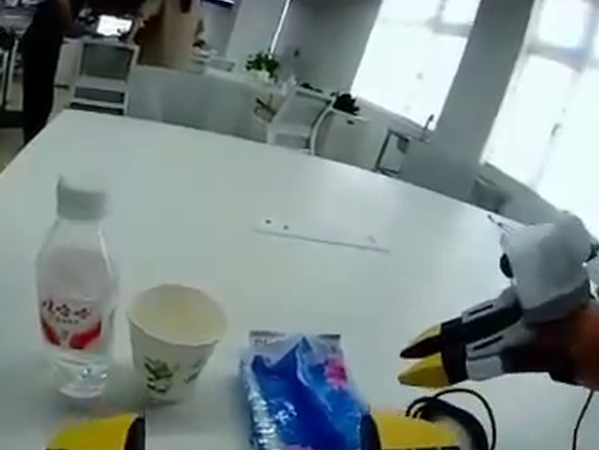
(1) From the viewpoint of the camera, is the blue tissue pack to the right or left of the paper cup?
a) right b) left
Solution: a
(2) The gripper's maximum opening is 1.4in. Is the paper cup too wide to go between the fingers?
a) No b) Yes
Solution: b
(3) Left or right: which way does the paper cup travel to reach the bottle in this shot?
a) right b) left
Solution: b
